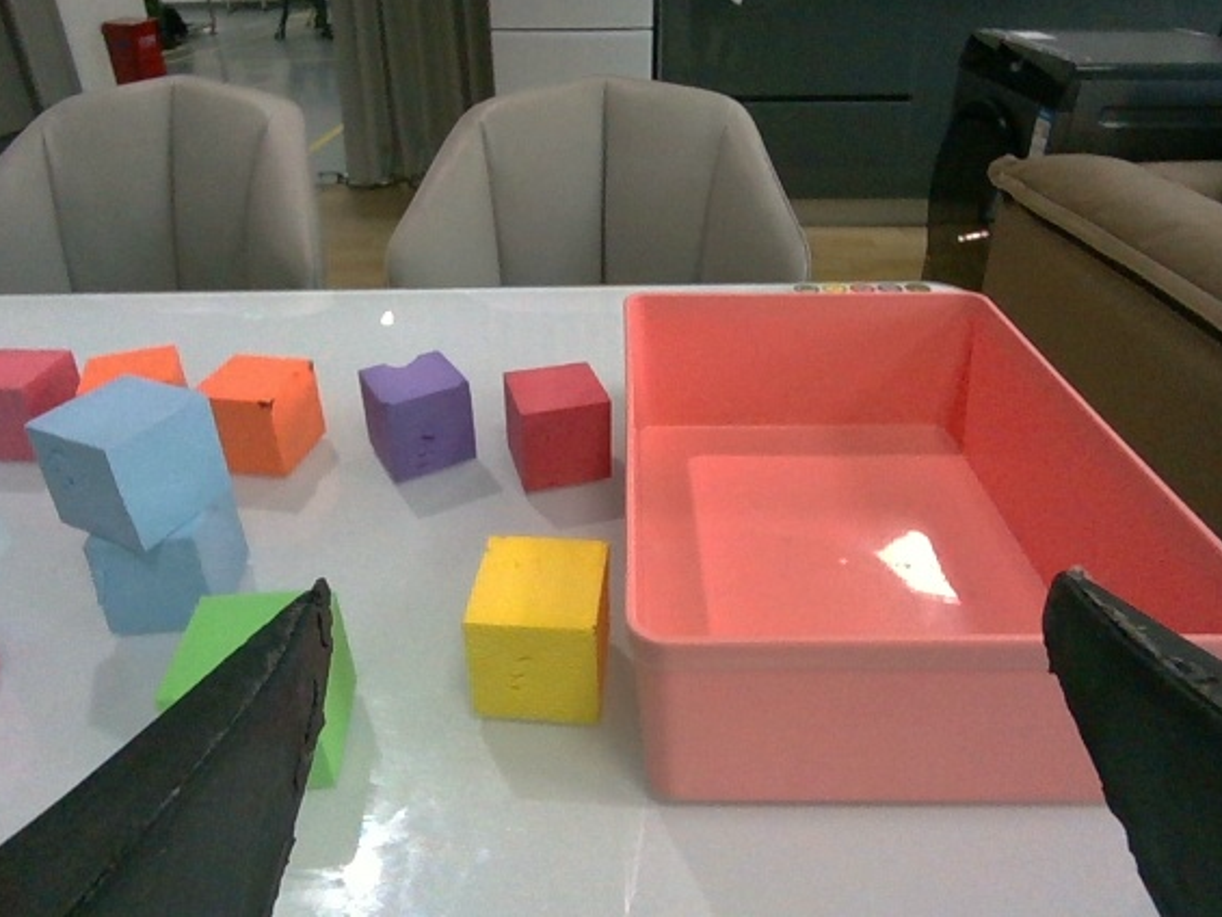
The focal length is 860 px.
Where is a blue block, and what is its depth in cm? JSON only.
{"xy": [133, 463], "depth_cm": 41.0}
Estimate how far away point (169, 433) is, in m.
0.427
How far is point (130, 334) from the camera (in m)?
0.817
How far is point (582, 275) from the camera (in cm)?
106.5
